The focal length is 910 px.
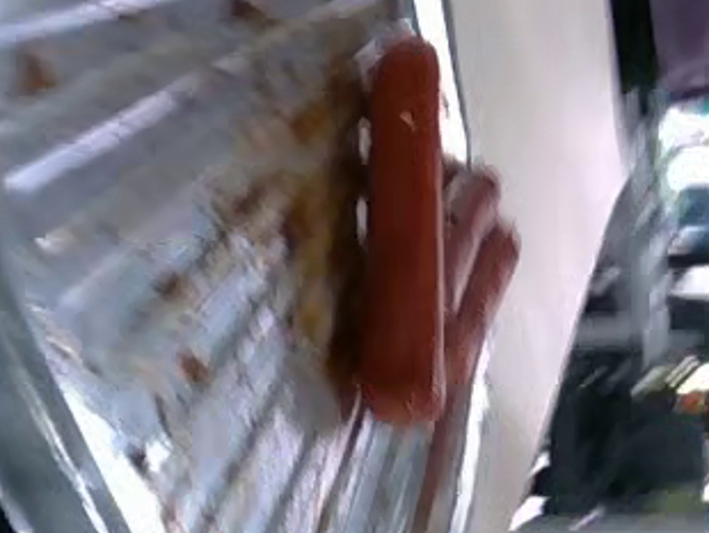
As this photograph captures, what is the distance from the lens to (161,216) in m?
0.11

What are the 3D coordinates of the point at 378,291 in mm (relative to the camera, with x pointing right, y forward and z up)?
(4, 147, -4)

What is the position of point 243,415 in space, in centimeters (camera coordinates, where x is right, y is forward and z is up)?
(-1.5, 11.7, -2.0)

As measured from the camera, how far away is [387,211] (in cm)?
15.0

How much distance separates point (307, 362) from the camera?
0.14 metres

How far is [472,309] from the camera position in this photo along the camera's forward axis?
181 mm

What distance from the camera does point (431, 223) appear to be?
5.94 inches

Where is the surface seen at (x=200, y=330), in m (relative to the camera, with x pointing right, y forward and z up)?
(-0.019, 0.109, -0.008)

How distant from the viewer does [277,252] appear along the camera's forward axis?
0.428 ft

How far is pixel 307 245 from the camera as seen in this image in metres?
0.14

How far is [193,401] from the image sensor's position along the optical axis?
105 millimetres

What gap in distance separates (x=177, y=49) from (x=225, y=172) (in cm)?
1.7

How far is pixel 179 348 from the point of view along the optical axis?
0.343 feet
